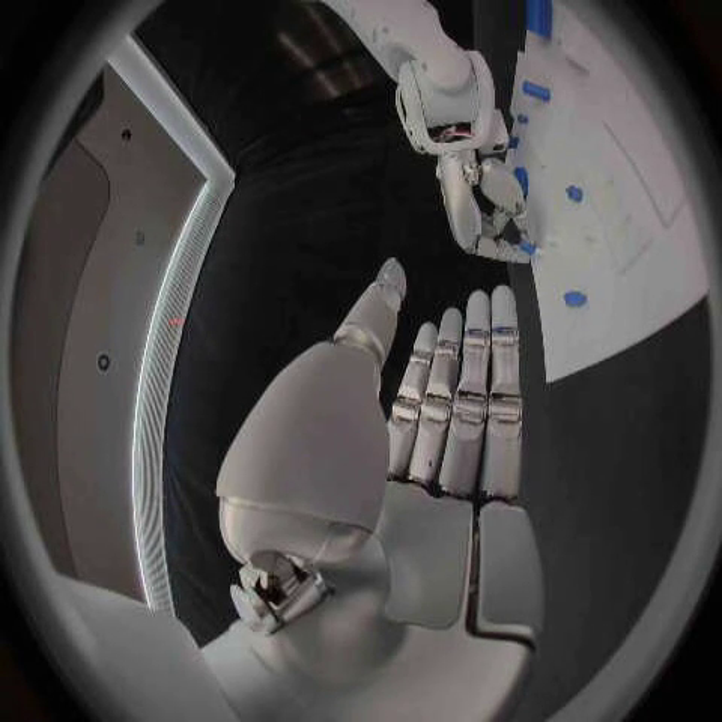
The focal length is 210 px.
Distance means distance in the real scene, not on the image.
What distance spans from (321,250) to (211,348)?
2.469 feet

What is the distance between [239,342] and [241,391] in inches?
7.95

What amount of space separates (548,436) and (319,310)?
76.1 centimetres

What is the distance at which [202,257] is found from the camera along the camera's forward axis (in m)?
1.20

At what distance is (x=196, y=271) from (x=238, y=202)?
534 mm

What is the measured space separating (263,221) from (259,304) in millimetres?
491

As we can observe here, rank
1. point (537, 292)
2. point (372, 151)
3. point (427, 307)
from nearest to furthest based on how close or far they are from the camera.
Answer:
1. point (537, 292)
2. point (427, 307)
3. point (372, 151)

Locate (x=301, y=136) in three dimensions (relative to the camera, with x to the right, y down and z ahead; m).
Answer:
(-0.460, -1.296, 1.093)

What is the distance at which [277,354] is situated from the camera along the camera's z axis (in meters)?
0.81

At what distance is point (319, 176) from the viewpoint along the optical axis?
0.99 meters

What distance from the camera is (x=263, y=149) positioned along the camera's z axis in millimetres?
1186

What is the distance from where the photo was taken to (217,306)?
1022 mm

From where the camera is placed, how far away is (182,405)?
971 millimetres

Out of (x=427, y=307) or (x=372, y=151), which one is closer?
(x=427, y=307)

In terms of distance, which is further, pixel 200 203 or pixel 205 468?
pixel 200 203

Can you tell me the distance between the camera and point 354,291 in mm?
759

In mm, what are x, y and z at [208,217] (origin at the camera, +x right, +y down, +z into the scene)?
(-1270, -939, 1217)

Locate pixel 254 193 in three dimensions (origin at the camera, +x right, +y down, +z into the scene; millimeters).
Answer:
(-807, -988, 1182)

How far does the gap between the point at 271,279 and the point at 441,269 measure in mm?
766

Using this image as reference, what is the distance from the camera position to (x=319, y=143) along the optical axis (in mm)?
1085

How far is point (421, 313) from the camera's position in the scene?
65.3cm

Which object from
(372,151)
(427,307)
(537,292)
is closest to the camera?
(537,292)

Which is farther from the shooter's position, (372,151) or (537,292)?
(372,151)
